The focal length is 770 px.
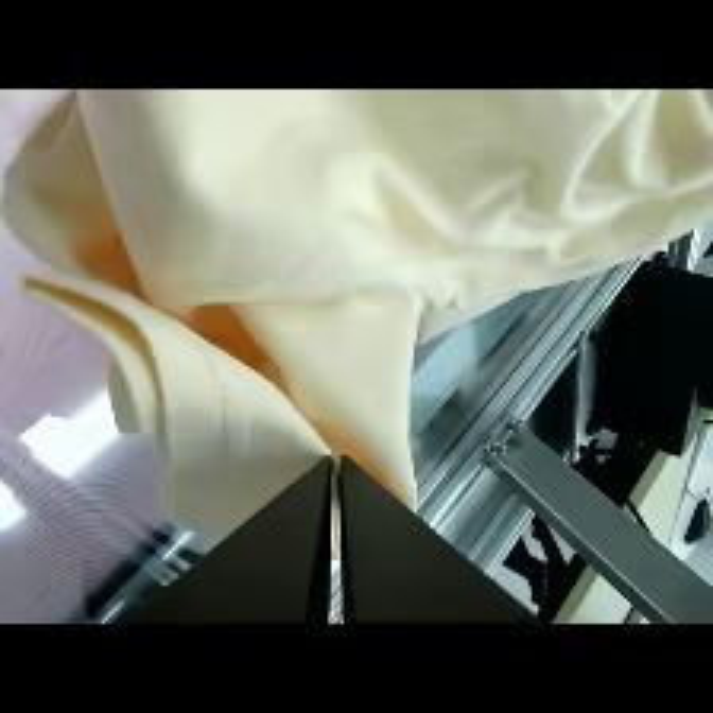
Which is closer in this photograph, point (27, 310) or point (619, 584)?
point (27, 310)

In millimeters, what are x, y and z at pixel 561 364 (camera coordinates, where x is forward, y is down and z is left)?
(515, -3, -155)

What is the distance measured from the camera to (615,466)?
0.73 m

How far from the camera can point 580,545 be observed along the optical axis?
16.14 inches

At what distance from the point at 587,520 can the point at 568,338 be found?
5.55 inches

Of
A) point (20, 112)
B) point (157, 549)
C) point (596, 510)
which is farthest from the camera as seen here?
point (596, 510)

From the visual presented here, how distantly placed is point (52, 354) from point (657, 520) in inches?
37.36

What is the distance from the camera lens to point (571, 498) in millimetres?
433

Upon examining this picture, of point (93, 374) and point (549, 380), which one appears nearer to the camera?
point (93, 374)

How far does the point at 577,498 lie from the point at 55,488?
0.30 metres

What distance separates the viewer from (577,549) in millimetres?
415

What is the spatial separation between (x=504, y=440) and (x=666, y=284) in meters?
0.19

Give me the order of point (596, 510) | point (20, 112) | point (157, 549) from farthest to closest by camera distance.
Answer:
point (596, 510) > point (157, 549) > point (20, 112)

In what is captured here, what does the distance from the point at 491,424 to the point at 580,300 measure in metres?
0.12

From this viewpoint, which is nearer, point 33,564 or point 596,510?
point 33,564

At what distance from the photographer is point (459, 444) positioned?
1.509 ft

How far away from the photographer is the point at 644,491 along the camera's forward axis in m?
0.86

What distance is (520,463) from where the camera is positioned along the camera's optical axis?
1.485 ft

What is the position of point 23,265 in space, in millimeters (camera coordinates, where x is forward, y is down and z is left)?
(203, -27, 82)

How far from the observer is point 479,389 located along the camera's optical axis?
0.47m

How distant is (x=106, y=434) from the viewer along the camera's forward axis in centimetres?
25.2

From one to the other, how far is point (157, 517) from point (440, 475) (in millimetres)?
203

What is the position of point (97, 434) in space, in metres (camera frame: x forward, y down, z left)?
(0.249, 0.021, 0.076)
